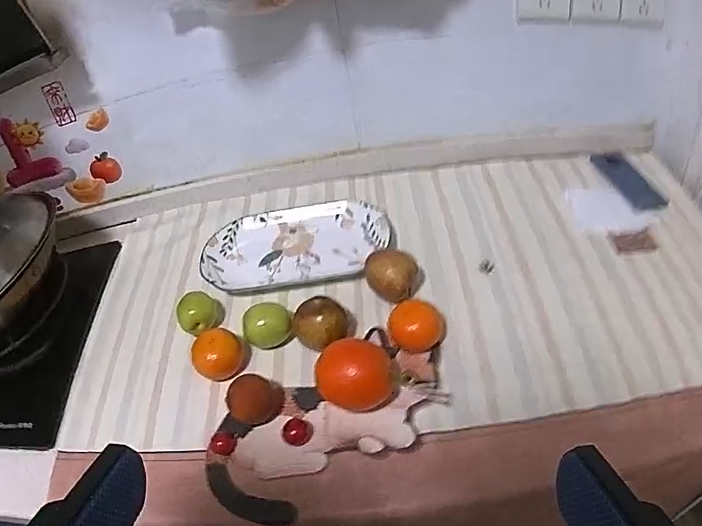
Q: Would the gripper, opening to 10 cm, be wide enough for the big orange at (354, 374)? (Y/N)
A: Y
Q: In the image, should the empty patterned oval plate at (297, 253) move up or down to reach the big orange at (354, 374)?
A: down
